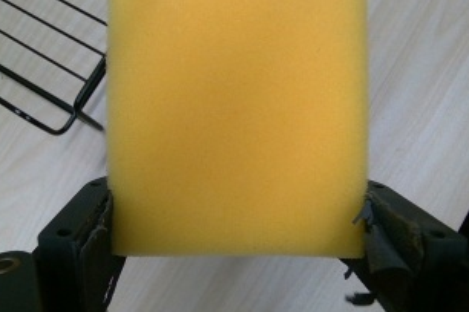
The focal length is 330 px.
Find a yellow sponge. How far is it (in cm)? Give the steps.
Pixel: (236, 81)
Edge pixels: (109, 126), (367, 126)
Size in the image = 367 - 109 = 258 px
Actual size ≈ 6.1 cm
Distance = focal length * actual size / size in the image = 330 * 6.1 / 258 = 7.8 cm
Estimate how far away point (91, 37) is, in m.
0.233
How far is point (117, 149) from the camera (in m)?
0.079
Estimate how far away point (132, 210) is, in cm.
7.9
